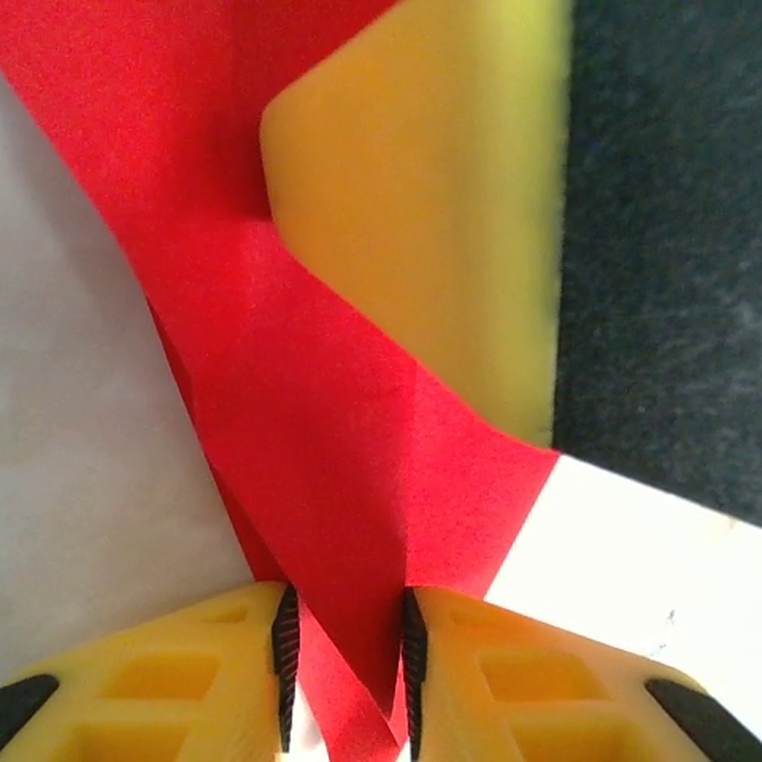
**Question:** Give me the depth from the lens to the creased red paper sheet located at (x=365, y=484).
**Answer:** From the look of it, the creased red paper sheet is 89 millimetres from the camera.

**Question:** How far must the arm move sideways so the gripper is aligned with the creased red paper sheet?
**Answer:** The sideways correction needed to align the end effector with the creased red paper sheet is 2 millimetres to the right.

